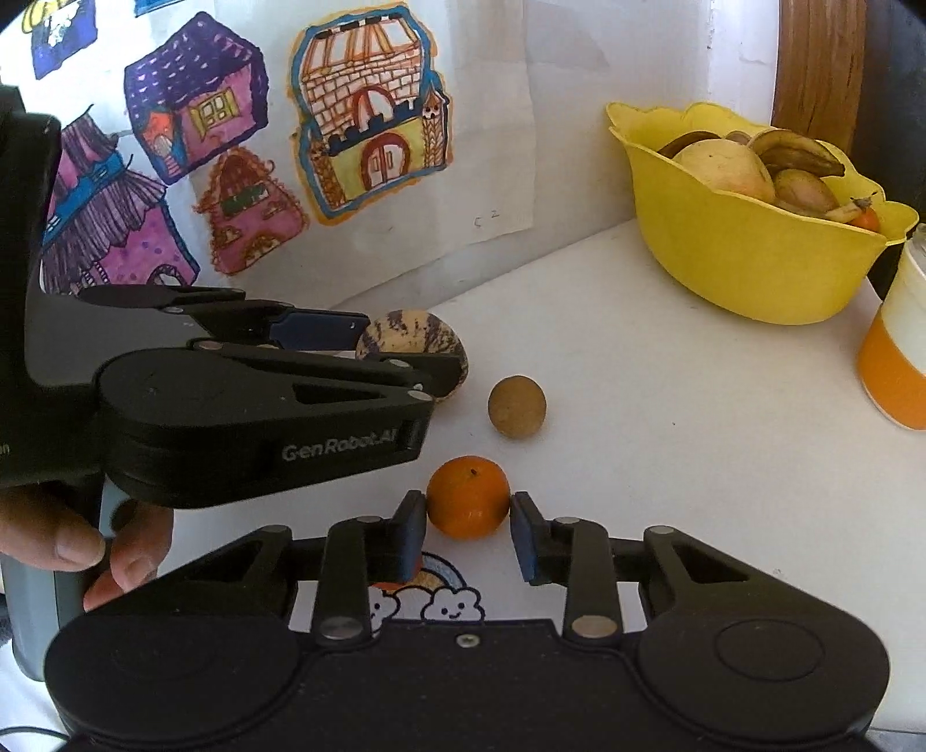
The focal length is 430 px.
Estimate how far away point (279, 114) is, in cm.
14.3
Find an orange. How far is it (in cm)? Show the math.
Position in the image: (467, 491)
Edges: (468, 456), (468, 538)
Size in the image = 538 - 456 = 82 px
Actual size: about 2.7 cm
Distance = focal length * actual size / size in the image = 430 * 2.7 / 82 = 14.2 cm
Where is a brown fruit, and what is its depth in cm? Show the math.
Position in the image: (515, 400)
Edges: (517, 375), (517, 438)
Size in the image = 438 - 375 = 63 px
Actual size: about 2.8 cm
Distance = focal length * actual size / size in the image = 430 * 2.8 / 63 = 19.1 cm
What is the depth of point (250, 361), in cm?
10.3
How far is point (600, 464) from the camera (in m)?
0.18
